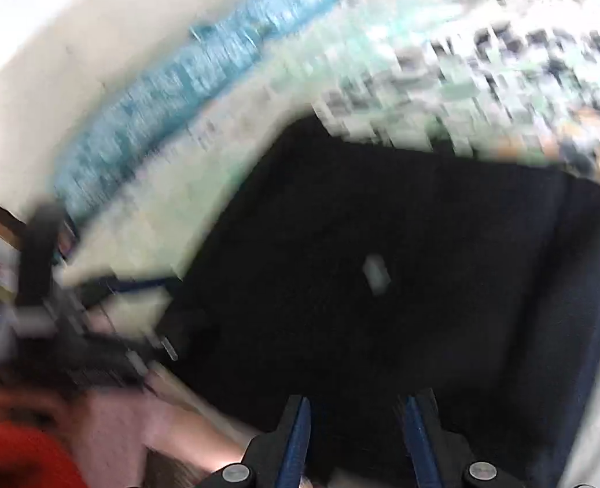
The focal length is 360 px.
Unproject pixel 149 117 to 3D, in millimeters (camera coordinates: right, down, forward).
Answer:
(-379, -326, 802)

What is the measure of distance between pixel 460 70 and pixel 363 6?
569 mm

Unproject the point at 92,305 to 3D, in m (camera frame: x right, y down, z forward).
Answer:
(-0.149, 0.036, 0.223)

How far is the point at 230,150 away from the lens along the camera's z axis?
21.62 inches

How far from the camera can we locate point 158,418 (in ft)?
1.391

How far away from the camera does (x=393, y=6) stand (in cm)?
70.8

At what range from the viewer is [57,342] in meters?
0.159

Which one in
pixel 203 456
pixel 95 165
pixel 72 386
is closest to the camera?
pixel 72 386

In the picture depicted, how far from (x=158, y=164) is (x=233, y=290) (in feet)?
1.897

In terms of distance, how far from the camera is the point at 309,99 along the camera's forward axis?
1.768ft

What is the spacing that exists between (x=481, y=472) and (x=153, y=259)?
1.504 feet

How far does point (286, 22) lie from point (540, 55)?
2.628ft

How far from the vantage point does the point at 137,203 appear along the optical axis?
2.128 ft

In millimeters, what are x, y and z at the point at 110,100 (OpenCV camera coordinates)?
(-599, -469, 946)

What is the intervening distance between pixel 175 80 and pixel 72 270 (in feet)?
1.730

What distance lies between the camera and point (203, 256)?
281 millimetres

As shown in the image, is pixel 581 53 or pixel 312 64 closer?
pixel 581 53

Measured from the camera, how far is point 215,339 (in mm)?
226

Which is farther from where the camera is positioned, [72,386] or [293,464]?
[72,386]

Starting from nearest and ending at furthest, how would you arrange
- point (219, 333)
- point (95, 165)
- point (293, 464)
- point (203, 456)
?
point (293, 464) → point (219, 333) → point (203, 456) → point (95, 165)

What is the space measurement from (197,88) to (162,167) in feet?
0.888

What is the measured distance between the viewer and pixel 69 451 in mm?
201

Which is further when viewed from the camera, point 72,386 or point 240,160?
point 240,160
